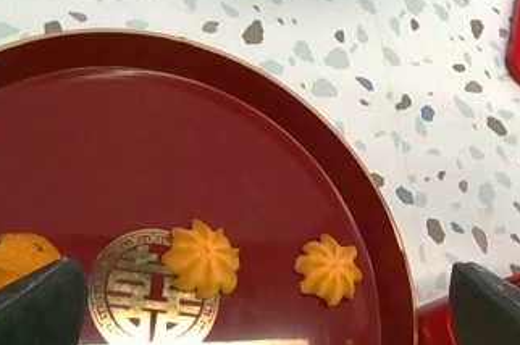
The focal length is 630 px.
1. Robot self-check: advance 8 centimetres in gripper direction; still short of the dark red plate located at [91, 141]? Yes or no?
Yes
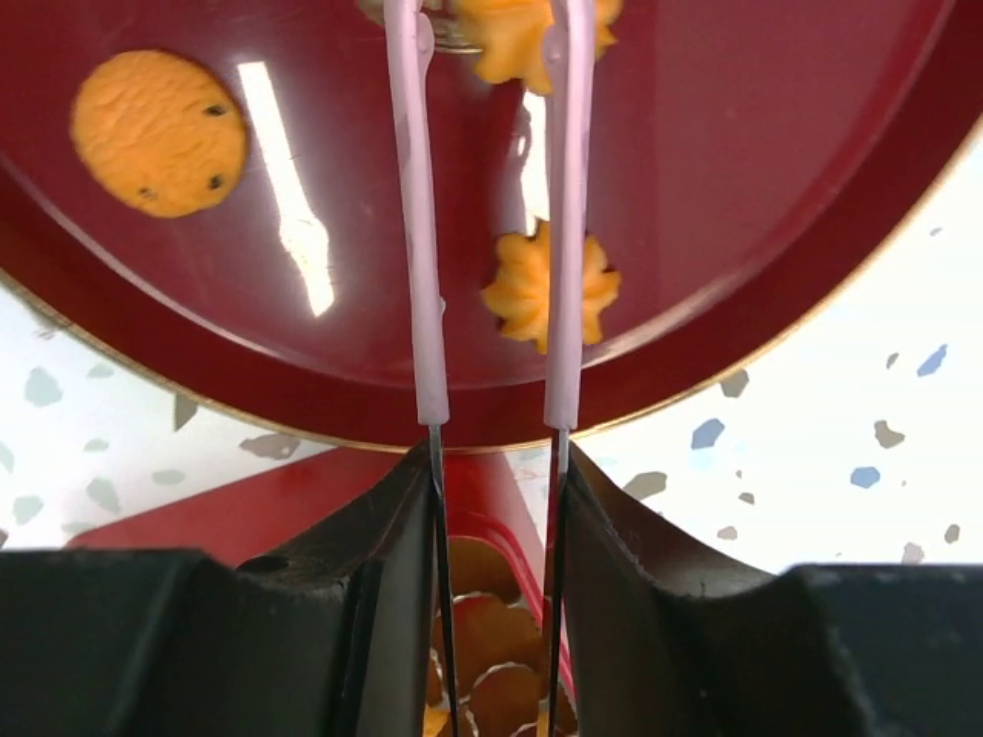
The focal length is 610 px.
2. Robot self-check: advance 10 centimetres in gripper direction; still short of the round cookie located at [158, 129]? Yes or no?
No
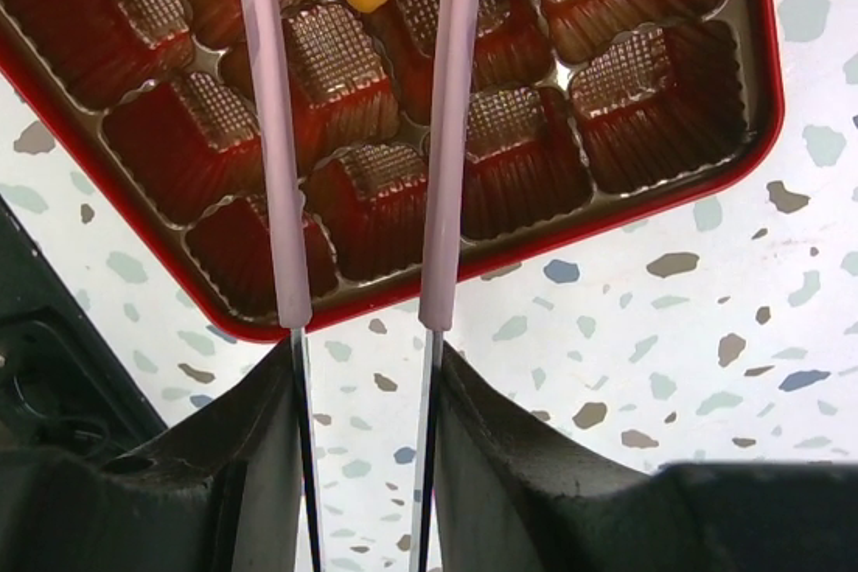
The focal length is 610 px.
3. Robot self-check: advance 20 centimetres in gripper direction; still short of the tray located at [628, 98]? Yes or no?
No
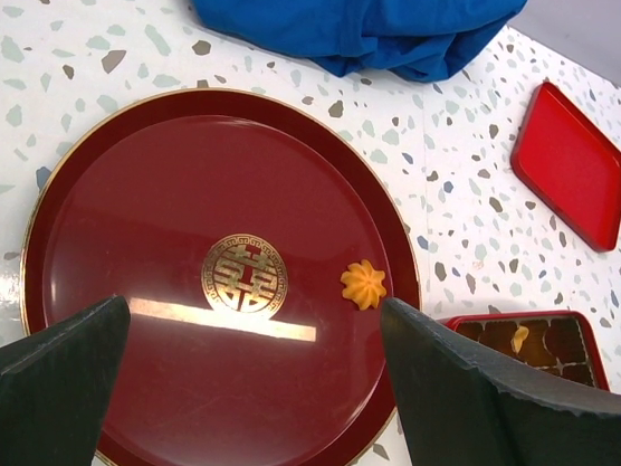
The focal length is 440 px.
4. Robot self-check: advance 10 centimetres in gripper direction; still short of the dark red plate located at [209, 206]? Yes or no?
Yes
